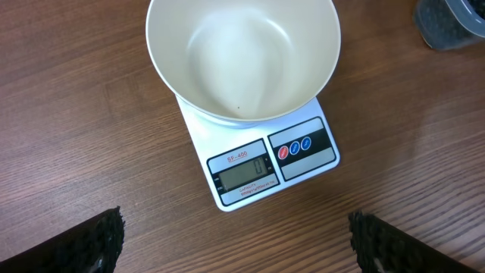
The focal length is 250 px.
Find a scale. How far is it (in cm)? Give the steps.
Location: (261, 155)
Edge pixels: (198, 156), (321, 110)
Apparent size = √((321 − 198)² + (156 − 110)²) = 131 px
Actual size ≈ 15.0 cm
Depth = focal length × actual size ÷ apparent size = 250 × 15.0 ÷ 131 = 28.6 cm
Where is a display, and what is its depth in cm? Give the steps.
Location: (250, 171)
Edge pixels: (221, 183), (265, 165)
Apparent size = √((265 − 221)² + (183 − 165)²) = 48 px
Actual size ≈ 5.2 cm
Depth = focal length × actual size ÷ apparent size = 250 × 5.2 ÷ 48 = 27.1 cm
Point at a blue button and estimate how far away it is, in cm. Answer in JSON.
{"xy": [307, 141], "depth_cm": 28.1}
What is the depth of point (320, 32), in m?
0.235
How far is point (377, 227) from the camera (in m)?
0.083
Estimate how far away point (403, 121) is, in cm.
31.6
